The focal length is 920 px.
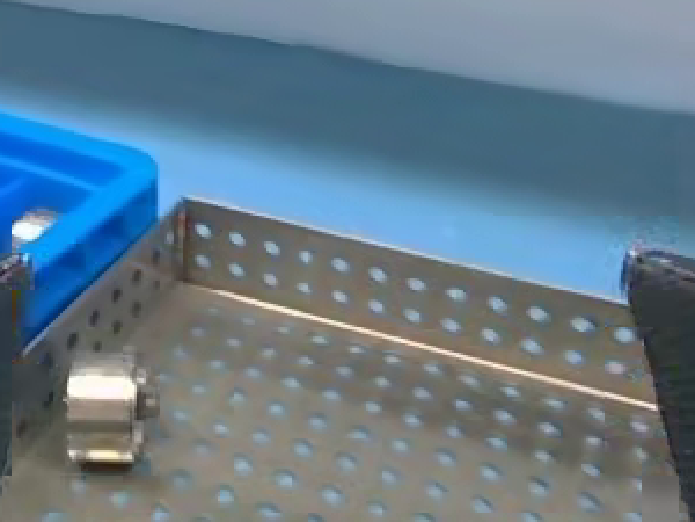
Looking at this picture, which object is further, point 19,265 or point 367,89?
point 367,89

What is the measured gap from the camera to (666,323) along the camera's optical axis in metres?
0.100

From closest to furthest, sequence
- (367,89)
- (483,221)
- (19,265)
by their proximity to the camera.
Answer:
(19,265) < (483,221) < (367,89)

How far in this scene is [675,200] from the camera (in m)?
0.514

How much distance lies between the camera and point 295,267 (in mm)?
380

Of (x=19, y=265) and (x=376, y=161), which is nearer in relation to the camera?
(x=19, y=265)

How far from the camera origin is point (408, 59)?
643 millimetres

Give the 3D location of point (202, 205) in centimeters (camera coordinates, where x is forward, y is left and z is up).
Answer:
(38.0, 6.1, 2.3)

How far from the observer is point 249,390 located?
0.353 meters

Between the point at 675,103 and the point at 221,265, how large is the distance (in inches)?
13.94

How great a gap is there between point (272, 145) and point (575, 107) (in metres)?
0.207

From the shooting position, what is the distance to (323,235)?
14.52 inches

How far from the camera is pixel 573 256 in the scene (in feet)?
1.511

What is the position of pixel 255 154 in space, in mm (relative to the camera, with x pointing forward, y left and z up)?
(521, 52, 61)

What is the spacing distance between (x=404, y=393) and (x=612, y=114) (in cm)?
31.6

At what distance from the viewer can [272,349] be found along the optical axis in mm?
373

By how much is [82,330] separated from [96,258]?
0.030 meters

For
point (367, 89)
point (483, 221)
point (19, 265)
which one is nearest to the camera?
point (19, 265)

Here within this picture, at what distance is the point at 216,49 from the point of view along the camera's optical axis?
660 mm

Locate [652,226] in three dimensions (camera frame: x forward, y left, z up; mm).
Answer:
(488, -153, 19)

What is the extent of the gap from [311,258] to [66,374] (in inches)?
4.25

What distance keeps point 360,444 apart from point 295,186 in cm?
19.2
